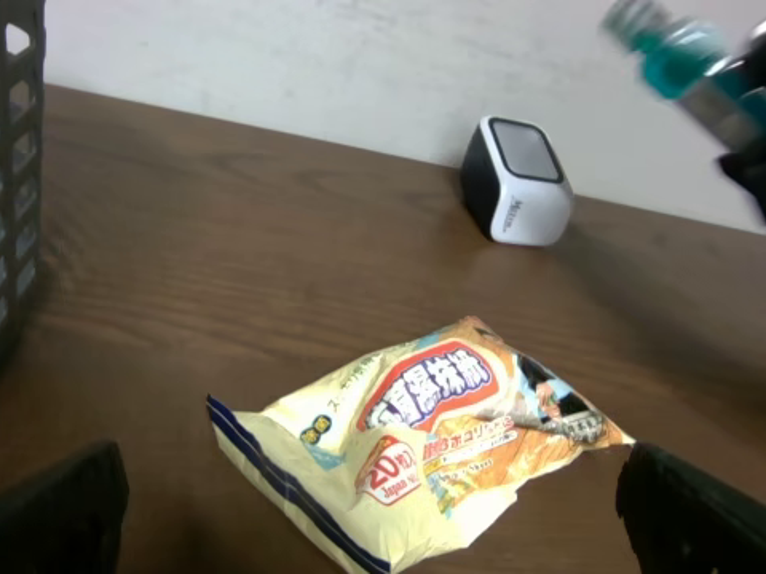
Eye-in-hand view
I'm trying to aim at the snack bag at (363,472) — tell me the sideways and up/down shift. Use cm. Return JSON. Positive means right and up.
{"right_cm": -0.2, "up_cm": -10.5}
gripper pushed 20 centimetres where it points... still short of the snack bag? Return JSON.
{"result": false}
